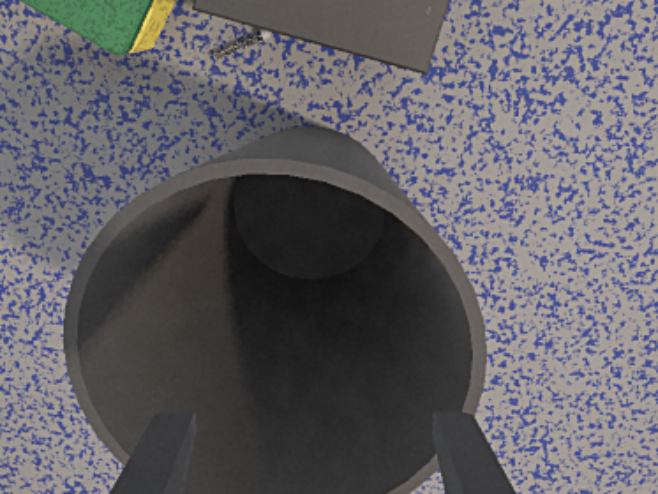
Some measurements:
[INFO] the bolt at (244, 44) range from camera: 19.5 cm.
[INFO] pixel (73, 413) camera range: 26.3 cm.
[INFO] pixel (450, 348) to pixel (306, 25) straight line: 9.3 cm.
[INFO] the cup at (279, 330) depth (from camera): 20.0 cm.
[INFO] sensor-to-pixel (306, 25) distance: 15.5 cm.
